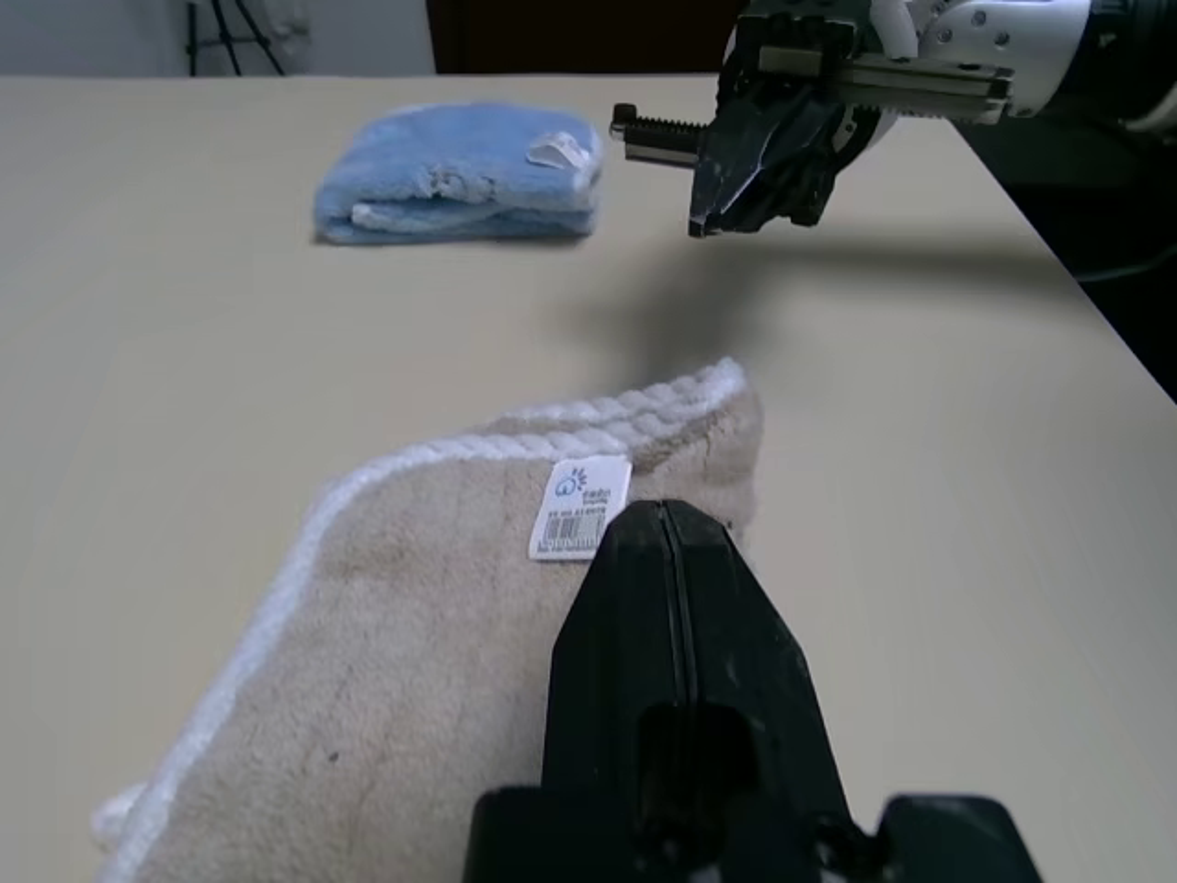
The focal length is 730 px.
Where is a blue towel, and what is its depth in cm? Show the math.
Location: (434, 173)
Opposite edges: (326, 178), (600, 166)
Apparent size = √((600 − 326)² + (178 − 166)²) = 274 px
Physical size ≈ 16.1 cm
Distance = focal length × physical size ÷ apparent size = 730 × 16.1 ÷ 274 = 42.9 cm
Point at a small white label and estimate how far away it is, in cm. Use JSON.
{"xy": [574, 532], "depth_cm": 20.1}
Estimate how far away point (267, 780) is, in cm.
15.6
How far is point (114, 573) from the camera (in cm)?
25.5
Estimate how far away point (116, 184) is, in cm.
52.6
